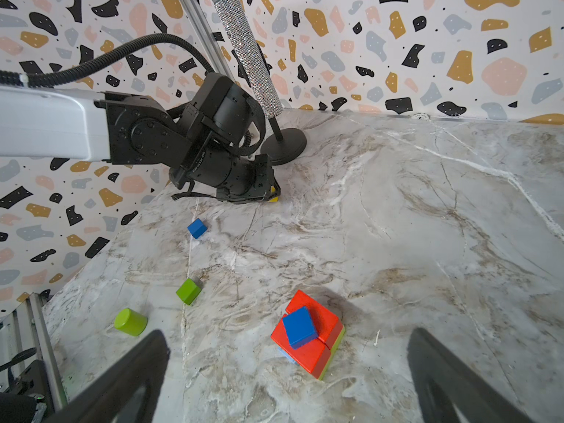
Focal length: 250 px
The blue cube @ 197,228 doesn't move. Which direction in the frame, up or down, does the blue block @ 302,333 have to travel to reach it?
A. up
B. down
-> A
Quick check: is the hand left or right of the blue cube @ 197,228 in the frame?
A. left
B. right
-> B
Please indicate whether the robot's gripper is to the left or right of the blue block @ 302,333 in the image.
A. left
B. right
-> A
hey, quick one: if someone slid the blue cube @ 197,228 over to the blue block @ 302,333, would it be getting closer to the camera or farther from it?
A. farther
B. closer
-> B
